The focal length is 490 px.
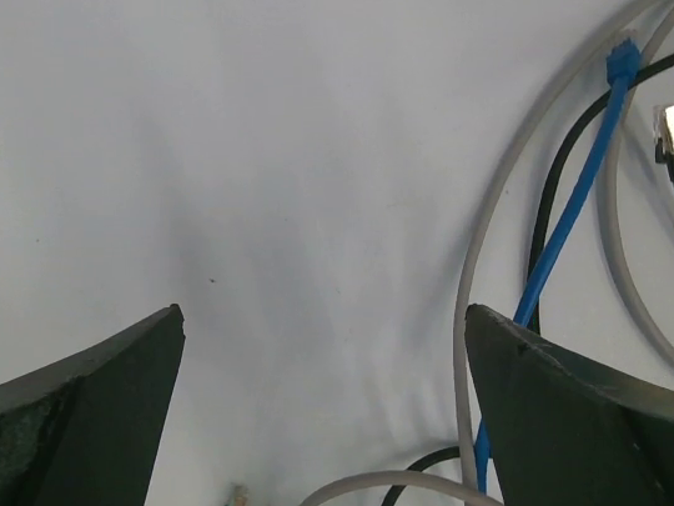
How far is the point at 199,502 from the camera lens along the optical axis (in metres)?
0.278

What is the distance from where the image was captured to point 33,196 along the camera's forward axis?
29.6 cm

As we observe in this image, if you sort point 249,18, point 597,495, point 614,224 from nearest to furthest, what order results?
point 597,495 < point 614,224 < point 249,18

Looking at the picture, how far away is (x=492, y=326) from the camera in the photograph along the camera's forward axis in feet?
0.415

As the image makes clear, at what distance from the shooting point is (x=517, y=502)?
109 millimetres

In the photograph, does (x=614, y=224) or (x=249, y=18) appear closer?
(x=614, y=224)

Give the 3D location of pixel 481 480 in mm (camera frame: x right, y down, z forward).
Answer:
(76, 120, 255)

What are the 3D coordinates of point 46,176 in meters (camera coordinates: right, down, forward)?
(-0.179, -0.047, 0.295)

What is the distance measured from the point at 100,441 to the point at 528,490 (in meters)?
0.089

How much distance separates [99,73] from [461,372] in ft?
0.906

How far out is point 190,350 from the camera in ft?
0.925

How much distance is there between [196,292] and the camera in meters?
0.283

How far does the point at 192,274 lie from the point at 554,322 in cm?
20.3

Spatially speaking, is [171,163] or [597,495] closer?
[597,495]

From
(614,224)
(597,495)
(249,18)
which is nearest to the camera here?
(597,495)

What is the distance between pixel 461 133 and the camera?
0.885 feet

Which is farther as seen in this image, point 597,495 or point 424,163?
point 424,163

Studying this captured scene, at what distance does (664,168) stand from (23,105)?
0.373 meters

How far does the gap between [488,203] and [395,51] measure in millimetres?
100

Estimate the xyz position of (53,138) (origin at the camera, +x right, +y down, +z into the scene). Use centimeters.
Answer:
(-17.5, -7.1, 29.6)

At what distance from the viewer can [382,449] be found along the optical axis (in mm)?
268

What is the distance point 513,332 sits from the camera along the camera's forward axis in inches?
4.64

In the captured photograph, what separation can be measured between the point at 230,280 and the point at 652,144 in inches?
9.46
